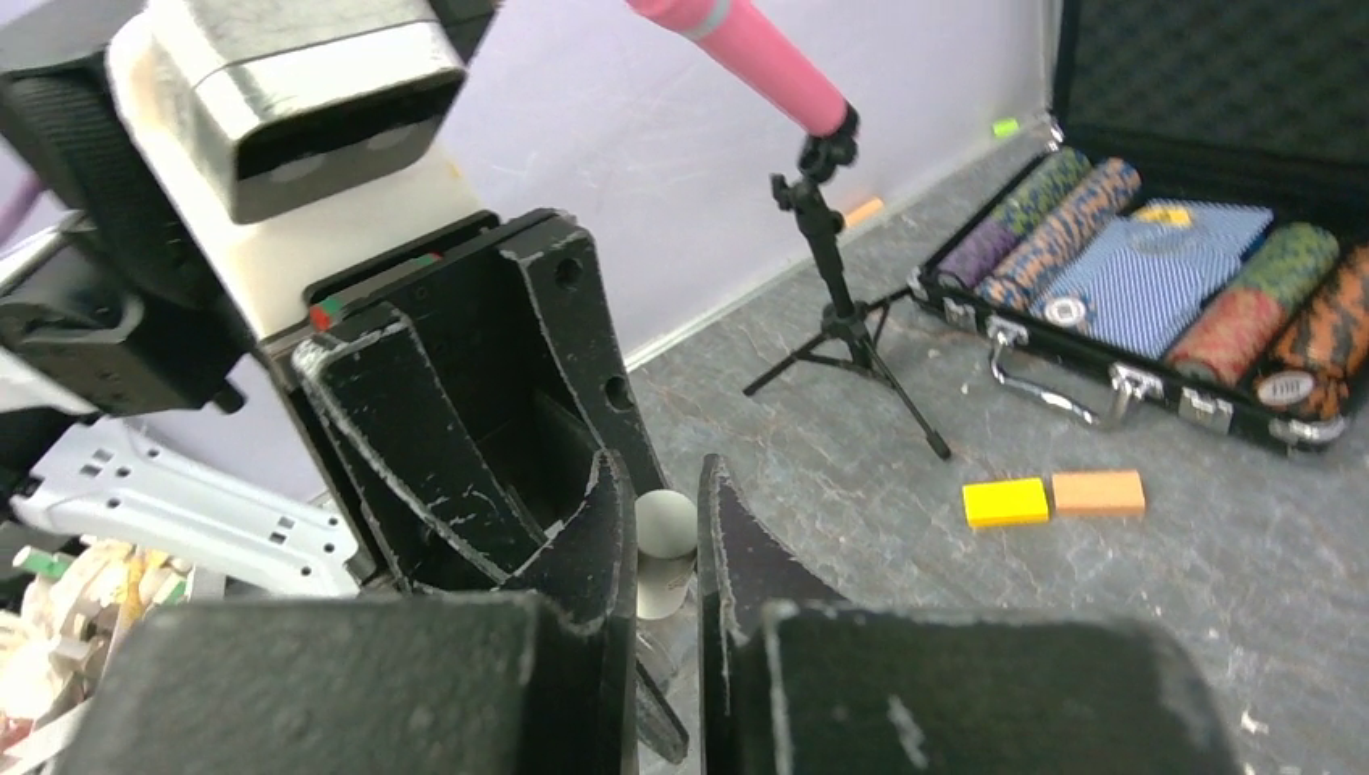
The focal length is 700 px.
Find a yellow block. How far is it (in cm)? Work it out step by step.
Location: (1004, 504)
Edges: (966, 507), (1044, 499)
Size in the image = √((1044 − 966)² + (507 − 499)²) = 78 px
Physical size ≈ 4.9 cm
Distance = focal length × physical size / size in the image = 700 × 4.9 / 78 = 44.0 cm
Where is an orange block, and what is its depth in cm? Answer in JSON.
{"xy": [1100, 493], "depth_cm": 44.2}
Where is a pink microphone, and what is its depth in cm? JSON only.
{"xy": [777, 68], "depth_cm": 39.4}
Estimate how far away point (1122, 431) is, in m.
0.47
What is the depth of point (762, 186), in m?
0.74
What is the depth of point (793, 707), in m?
0.03
